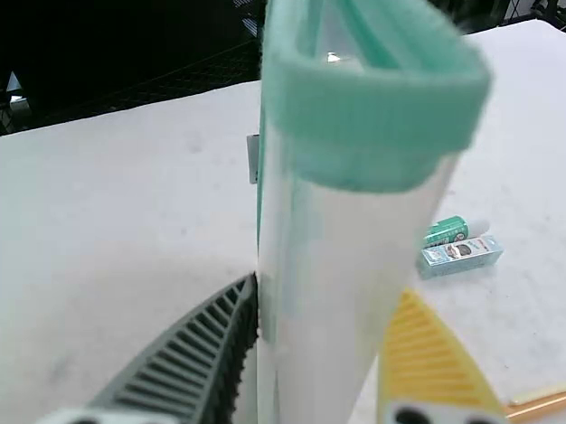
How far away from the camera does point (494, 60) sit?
555mm

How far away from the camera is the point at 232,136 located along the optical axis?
428 millimetres

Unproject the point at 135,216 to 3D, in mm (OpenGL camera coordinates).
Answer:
(-125, -4, -345)

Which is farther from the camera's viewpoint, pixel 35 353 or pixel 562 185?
pixel 562 185

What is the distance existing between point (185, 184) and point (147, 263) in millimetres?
92

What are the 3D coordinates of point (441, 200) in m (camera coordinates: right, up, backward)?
(0.135, 0.010, -0.348)

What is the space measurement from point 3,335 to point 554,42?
29.55 inches

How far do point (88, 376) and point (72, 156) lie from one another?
0.239 m

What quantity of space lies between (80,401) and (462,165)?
359 millimetres

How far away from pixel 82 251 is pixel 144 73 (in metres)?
0.425

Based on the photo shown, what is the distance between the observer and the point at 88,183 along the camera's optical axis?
1.239ft

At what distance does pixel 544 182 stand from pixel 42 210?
445 mm

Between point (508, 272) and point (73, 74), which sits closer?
point (508, 272)

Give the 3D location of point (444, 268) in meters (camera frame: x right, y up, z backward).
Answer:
(0.113, -0.039, -0.288)

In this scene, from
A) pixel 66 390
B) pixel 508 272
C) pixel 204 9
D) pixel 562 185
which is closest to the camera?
pixel 66 390

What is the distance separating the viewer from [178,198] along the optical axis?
36.1 centimetres

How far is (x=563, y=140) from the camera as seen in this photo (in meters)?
0.418

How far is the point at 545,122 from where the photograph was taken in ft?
1.450

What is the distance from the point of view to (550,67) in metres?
0.542

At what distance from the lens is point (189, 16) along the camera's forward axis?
2.011 feet

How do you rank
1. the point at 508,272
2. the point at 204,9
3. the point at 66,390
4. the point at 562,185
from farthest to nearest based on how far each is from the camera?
the point at 204,9
the point at 562,185
the point at 508,272
the point at 66,390

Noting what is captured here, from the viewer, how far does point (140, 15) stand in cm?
58.4

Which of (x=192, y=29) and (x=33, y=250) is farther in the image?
(x=192, y=29)
